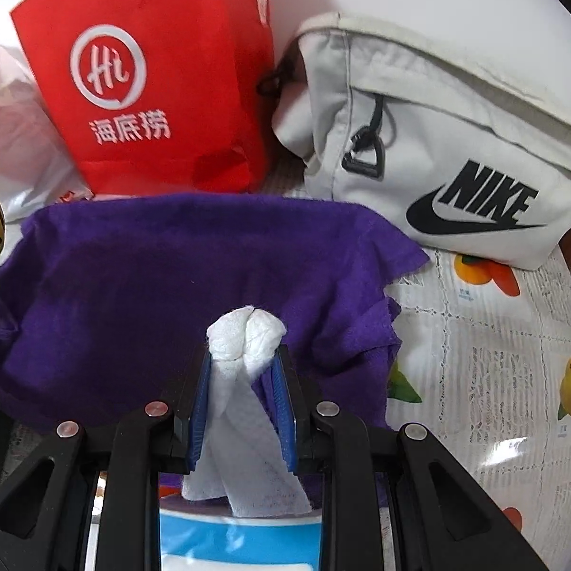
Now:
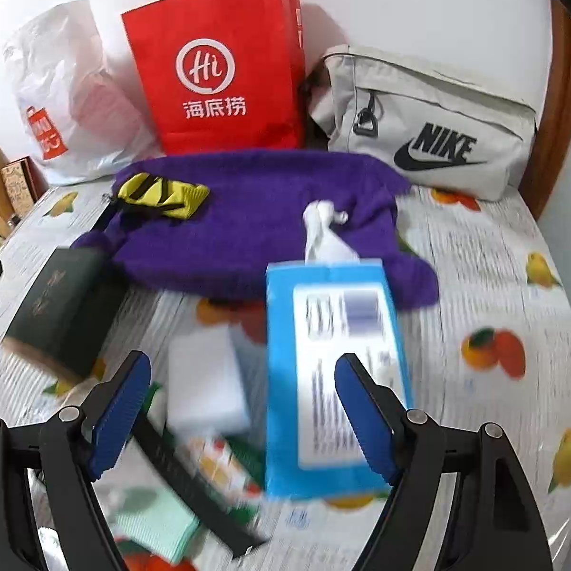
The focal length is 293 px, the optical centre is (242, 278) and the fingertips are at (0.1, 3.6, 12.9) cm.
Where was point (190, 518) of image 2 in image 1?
out of view
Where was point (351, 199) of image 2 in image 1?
[327, 293]
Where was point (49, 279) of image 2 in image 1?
out of view
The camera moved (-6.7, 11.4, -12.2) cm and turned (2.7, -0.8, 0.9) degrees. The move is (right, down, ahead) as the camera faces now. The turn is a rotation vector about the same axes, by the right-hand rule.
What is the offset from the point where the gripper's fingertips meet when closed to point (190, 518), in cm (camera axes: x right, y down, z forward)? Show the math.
In image 1: out of view, so can't triangulate
Estimated depth: about 14.6 cm
Right of the camera: about -3.5 cm
Down from the camera: about 16.2 cm
From the fingertips = (right, down, depth) - fingertips = (-3.5, 16.2, 14.6) - (0.1, 3.6, 12.9) = (-3.6, 12.6, 1.7) cm
Is that point where the fingertips would close? no
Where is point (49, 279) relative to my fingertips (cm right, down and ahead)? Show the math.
In image 1: out of view, so can't triangulate
Estimated depth: about 23.5 cm
Right of the camera: about -18.3 cm
Down from the camera: about 0.1 cm
From the fingertips = (right, down, depth) - fingertips = (-18.3, 0.1, 23.5) - (0.1, 3.6, 12.9) = (-18.4, -3.5, 10.6) cm
Is that point where the fingertips would close? no
